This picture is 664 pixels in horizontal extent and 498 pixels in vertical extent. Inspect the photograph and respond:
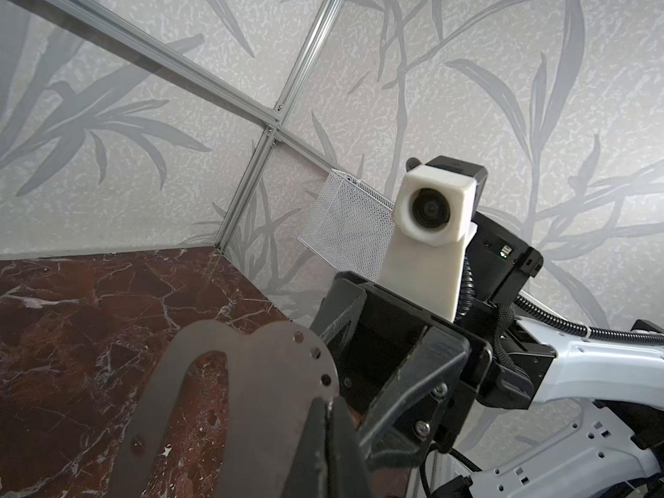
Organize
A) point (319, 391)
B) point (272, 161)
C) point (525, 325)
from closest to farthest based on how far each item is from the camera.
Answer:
1. point (319, 391)
2. point (525, 325)
3. point (272, 161)

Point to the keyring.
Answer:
[256,394]

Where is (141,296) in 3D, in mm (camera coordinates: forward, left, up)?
(565, 365, -86)

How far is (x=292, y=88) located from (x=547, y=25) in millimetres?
576

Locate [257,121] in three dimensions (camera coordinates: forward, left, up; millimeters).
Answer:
(788, 199, 320)

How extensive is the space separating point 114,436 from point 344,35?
0.88 metres

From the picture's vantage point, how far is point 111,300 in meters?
0.52

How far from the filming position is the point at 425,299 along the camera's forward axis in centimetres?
17.8

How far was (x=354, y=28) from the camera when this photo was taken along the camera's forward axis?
2.449ft

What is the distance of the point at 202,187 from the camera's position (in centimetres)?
77.3

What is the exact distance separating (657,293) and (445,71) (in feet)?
1.90

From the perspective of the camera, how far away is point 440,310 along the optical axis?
17.5 centimetres

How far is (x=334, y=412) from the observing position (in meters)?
0.08

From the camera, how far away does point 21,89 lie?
1.357 feet

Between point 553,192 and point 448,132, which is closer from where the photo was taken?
point 553,192

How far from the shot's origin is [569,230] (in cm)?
59.5

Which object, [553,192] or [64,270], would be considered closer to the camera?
[64,270]

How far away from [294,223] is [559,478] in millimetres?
696
